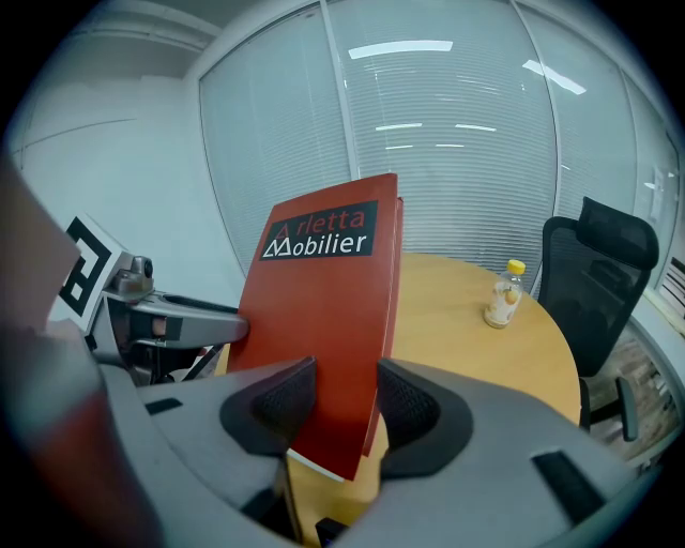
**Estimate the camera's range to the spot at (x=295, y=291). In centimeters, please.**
12.8

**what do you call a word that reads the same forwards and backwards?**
a palindrome

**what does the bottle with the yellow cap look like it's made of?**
clear plastic

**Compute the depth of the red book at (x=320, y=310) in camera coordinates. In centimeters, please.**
11.8

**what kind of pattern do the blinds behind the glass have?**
thin horizontal lines

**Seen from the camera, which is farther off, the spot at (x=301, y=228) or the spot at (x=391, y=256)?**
spot at (x=301, y=228)

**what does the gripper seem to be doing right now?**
holding a red book or folder

